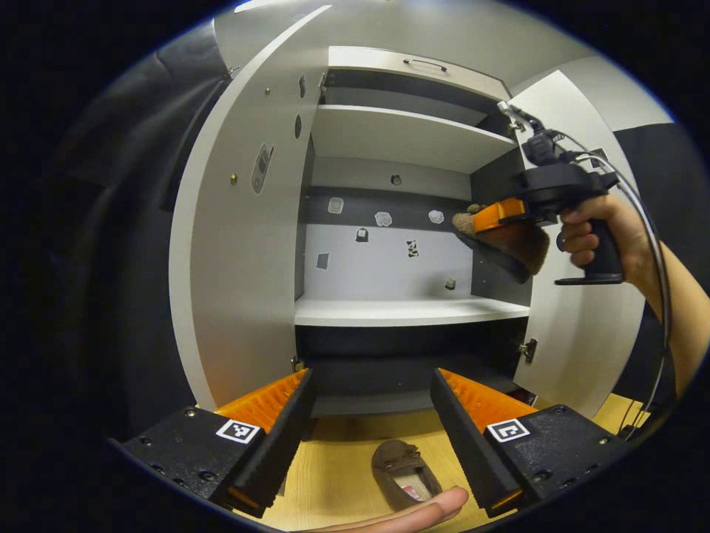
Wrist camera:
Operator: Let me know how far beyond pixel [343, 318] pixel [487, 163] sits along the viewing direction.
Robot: Seen from the camera, pixel [487, 163] lies further off than pixel [343, 318] by about 19 centimetres.
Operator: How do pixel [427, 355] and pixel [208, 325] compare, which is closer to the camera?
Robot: Of pixel [208, 325] and pixel [427, 355], the one nearer the lens is pixel [208, 325].
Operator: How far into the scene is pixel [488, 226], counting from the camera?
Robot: Pixel [488, 226] lies at roughly 26 centimetres from the camera.
